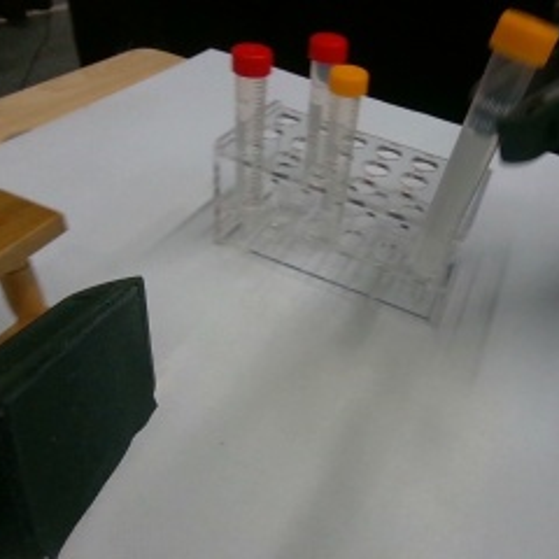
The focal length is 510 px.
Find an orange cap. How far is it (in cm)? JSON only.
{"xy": [525, 36], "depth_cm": 16.8}
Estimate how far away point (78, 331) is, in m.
0.068
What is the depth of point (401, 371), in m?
0.281
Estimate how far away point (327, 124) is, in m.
0.298
